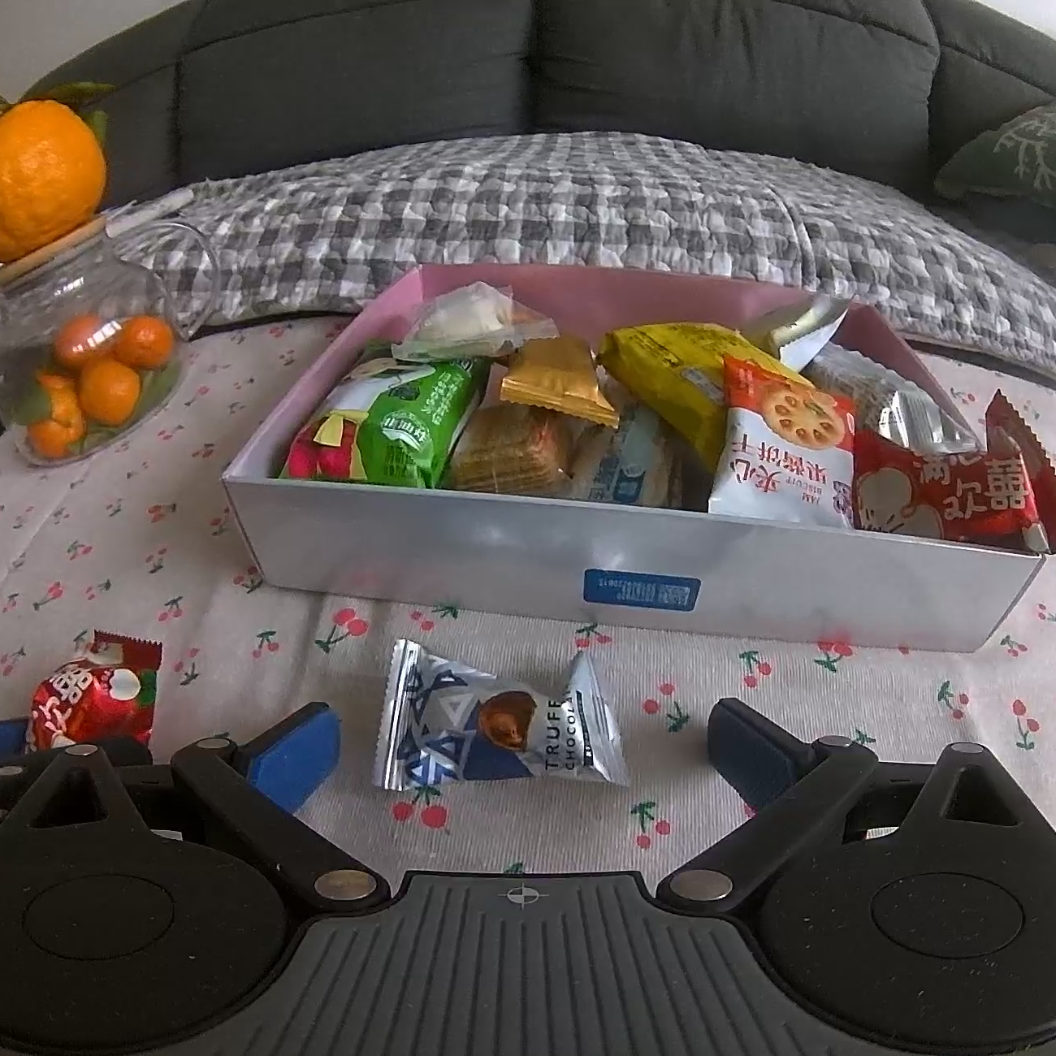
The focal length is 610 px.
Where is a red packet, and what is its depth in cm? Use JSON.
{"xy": [945, 486], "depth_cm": 14.3}
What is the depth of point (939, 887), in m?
0.05
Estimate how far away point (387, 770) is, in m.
0.14
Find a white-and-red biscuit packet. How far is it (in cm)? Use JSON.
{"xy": [783, 447], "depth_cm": 16.4}
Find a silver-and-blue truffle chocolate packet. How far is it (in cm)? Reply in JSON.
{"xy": [499, 718], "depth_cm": 13.6}
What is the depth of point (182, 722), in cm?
16.1
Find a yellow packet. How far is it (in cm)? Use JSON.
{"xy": [671, 374], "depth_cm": 19.9}
